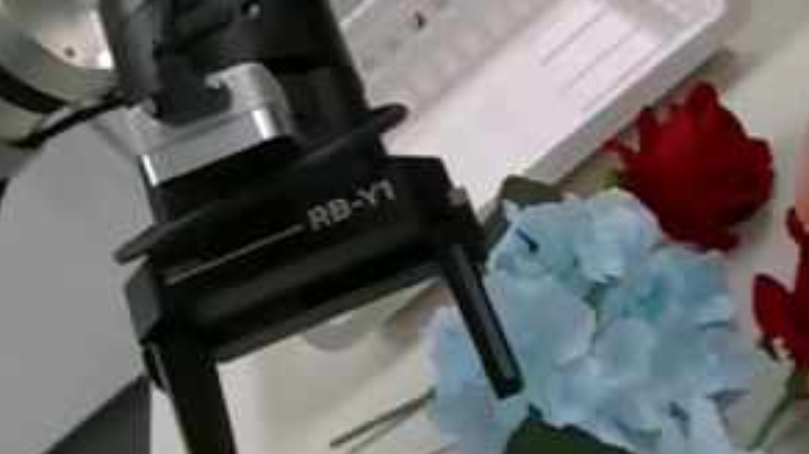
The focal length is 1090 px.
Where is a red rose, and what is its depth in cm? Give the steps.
Location: (696, 173)
Endpoints: (644, 111), (744, 218)
Apparent span = sqrt((744 - 644)^2 + (218 - 111)^2) = 146 px
Real span: about 8.3 cm
Depth = focal length * real span / apparent span = 1090 * 8.3 / 146 = 62.0 cm
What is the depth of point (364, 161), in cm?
33.7
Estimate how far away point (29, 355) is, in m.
2.391
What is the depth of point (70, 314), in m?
2.369
